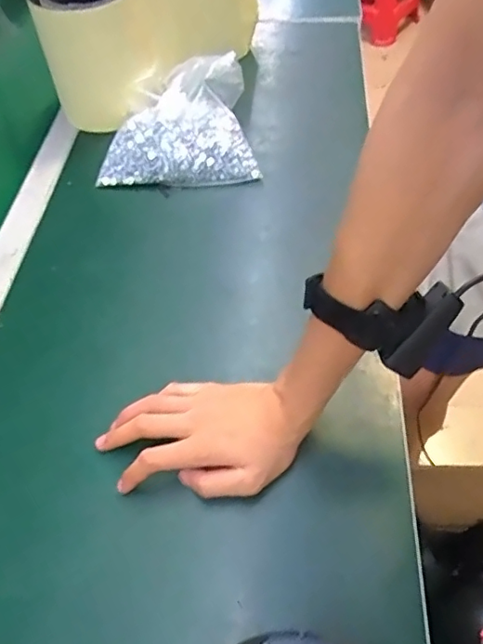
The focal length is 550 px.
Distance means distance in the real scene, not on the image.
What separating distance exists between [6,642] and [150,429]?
18.3cm

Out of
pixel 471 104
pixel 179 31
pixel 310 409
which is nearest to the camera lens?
pixel 471 104

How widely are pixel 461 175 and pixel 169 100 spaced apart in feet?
1.626

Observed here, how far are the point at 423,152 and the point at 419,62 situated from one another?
1.64 inches

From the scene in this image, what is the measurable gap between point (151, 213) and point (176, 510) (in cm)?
37.7

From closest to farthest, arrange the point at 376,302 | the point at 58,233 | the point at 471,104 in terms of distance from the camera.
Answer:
the point at 471,104 → the point at 376,302 → the point at 58,233

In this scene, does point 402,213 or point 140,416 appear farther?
point 140,416

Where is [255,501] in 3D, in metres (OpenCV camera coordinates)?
(0.012, 0.144, 0.437)

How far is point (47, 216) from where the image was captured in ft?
2.159

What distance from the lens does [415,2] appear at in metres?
2.280

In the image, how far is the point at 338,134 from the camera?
0.860 meters

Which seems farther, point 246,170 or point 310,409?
point 246,170

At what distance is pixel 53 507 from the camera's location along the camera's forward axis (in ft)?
1.431

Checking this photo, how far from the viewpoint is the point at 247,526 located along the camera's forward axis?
0.430 meters

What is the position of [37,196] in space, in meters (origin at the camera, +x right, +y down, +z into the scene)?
(-0.250, -0.153, 0.683)

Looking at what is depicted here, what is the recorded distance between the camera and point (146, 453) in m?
0.423

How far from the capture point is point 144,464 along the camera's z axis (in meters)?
0.421

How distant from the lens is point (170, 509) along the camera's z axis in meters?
0.434

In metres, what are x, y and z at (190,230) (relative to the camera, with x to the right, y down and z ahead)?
(-0.067, -0.120, 0.729)

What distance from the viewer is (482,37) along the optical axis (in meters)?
0.242

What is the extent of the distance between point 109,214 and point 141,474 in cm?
35.8

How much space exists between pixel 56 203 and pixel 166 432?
36.8 centimetres

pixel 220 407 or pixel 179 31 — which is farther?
pixel 179 31
